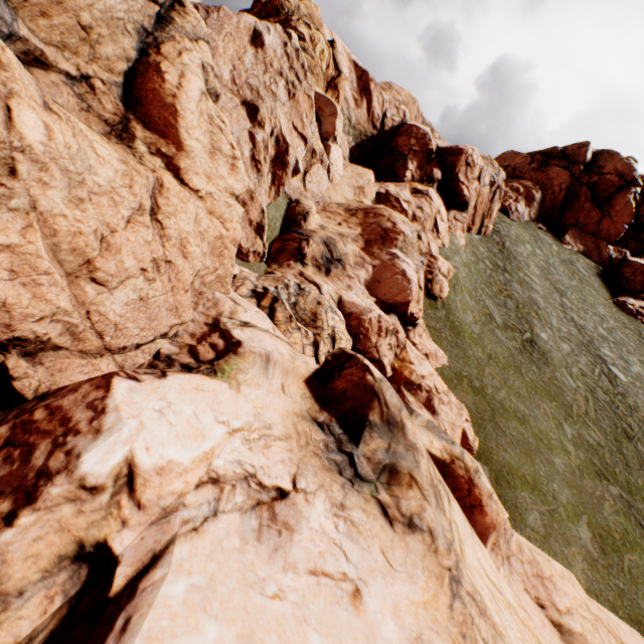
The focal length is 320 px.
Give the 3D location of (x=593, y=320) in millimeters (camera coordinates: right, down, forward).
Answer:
(24384, -136, 28953)

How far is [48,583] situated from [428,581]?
20.3 ft

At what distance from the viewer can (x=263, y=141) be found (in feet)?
38.4

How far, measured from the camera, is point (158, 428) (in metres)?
5.01

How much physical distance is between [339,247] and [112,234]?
9.26 metres

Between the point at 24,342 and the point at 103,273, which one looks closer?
the point at 24,342

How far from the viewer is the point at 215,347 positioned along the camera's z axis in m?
7.66

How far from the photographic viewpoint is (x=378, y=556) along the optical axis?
6.12 m

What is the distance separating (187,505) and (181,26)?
1002cm

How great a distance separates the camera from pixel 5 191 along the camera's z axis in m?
5.07

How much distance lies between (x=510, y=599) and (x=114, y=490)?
9.84 meters

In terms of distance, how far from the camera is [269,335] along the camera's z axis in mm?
8734

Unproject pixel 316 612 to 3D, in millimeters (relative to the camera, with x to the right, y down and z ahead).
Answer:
(-78, 4113, 4562)

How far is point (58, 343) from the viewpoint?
5918mm

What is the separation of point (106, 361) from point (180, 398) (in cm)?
195

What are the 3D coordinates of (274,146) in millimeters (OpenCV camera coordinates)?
(-1811, -6655, 12203)

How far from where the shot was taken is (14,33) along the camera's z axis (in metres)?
5.30

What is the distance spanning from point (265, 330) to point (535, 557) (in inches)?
475

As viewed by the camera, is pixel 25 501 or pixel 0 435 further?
pixel 0 435

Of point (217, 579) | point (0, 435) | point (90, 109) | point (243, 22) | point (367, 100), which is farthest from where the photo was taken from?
point (367, 100)

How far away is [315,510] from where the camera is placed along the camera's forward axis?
6086 millimetres

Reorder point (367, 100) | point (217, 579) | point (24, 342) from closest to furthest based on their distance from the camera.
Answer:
1. point (217, 579)
2. point (24, 342)
3. point (367, 100)

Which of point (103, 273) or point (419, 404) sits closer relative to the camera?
point (103, 273)
